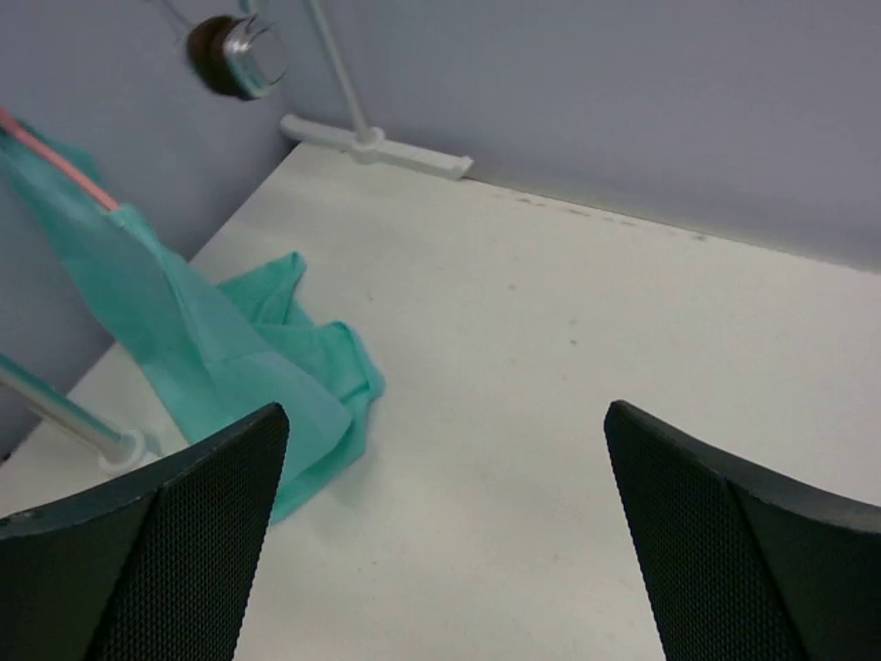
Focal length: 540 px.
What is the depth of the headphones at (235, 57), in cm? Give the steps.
Real size ≈ 9.3 cm
Edges: (200, 77), (277, 34)
Apparent size = √((277 - 200)² + (77 - 34)²) = 88 px
Distance = focal length × real size / apparent size = 540 × 9.3 / 88 = 57.1 cm
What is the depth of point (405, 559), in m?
0.52
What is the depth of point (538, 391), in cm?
58.8
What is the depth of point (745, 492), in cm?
8.5
